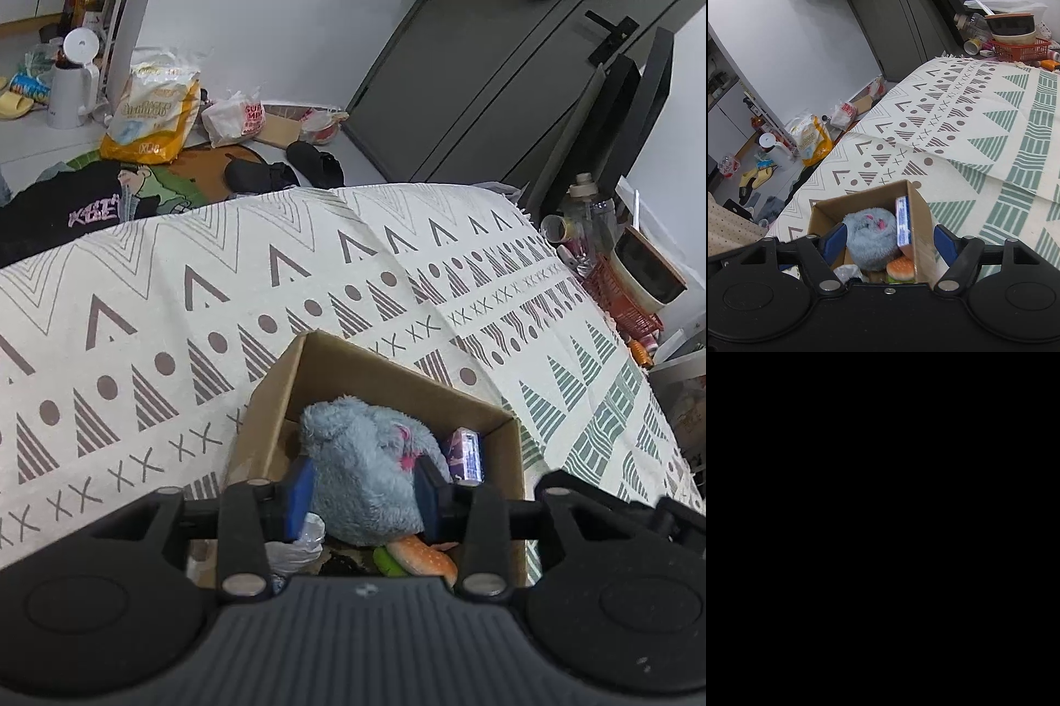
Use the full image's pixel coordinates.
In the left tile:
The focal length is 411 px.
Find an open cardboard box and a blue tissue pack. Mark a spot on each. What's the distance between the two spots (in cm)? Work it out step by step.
Open cardboard box: pixel (281, 386), depth ≈ 19.6 cm
Blue tissue pack: pixel (464, 453), depth ≈ 25.2 cm
Gap across the image ≈ 11.3 cm
Depth gap = 25.2 − 19.6 = 5.6 cm
Distance = √(gap across the image² + depth gap²) = √(11.3² + 5.6²) = 12.6 cm
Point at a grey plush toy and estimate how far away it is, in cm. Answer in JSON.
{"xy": [364, 469], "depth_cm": 21.5}
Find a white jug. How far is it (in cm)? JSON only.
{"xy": [70, 83], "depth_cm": 67.6}
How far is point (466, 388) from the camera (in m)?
0.365
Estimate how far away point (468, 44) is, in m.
0.981
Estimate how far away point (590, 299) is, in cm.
61.7
